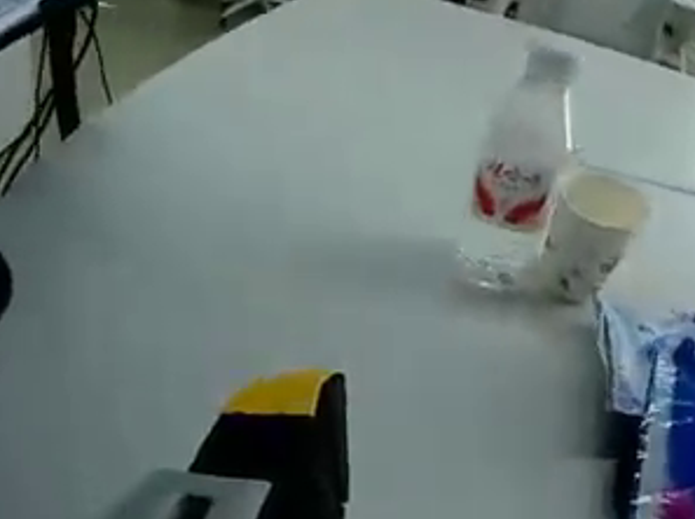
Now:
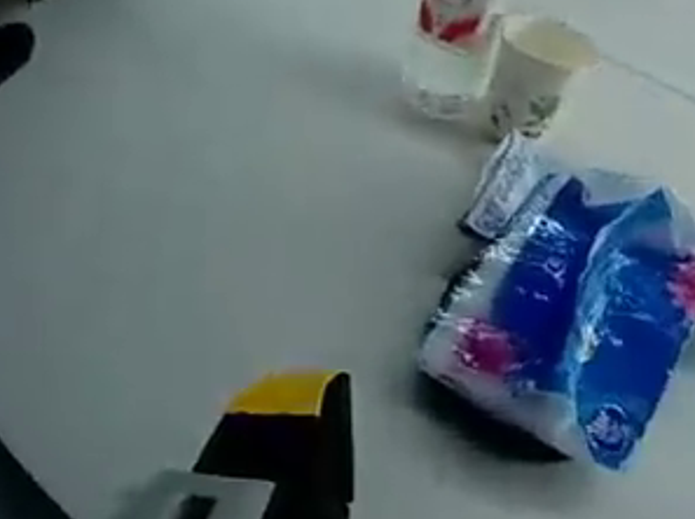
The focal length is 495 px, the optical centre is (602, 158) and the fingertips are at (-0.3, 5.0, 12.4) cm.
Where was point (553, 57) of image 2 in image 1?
[613, 218]
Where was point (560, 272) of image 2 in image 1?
out of view
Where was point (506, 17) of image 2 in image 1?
[558, 184]
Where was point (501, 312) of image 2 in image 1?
[677, 472]
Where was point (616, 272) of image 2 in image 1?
out of view
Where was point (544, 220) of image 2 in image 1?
[676, 382]
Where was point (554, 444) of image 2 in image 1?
out of view
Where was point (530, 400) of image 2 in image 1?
out of view
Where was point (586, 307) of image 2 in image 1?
out of view
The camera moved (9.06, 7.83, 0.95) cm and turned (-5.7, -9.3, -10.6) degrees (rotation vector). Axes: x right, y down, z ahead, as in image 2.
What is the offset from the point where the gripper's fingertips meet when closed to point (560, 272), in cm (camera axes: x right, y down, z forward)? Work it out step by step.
Same point in image 1: out of view, so can't triangulate
Depth ≈ 23.0 cm
Right of the camera = (x - centre x) * depth / focal length = (560 - 602) * 23.0 / 495 = -2.0 cm
Down from the camera = (y - centre y) * depth / focal length = (272 - 158) * 23.0 / 495 = 5.3 cm
From the fingertips = (right, down, depth) - fingertips = (-2.0, 5.3, 23.0) - (-0.3, 5.0, 12.4) = (-1.7, 0.3, 10.6) cm
Between the fingers? no
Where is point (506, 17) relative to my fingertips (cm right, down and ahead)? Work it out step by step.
Same point in image 1: (558, 184)
Lens distortion: small
With the camera's turn undone = (558, 184) rotated by (5.7, 9.3, 10.6) degrees = (639, 134)
Shift in x = 639 - 506 = 133 px
Pixels from centre = 639 - 602 = 37 px
Depth = (focal length * move right - pixels from centre * move ahead) / shift = (495 * 9.06 - 37 * 0.95) / 133 = (4484.7 - 35.15) / 133 = 4449.55 / 133 = 33.5 cm
Right of the camera ≈ -6.7 cm
Down from the camera ≈ -9.9 cm
From the fingertips = (right, down, depth) - fingertips = (-6.7, -9.9, 33.5) - (-0.3, 5.0, 12.4) = (-6.4, -14.9, 21.1) cm
Between the fingers? no
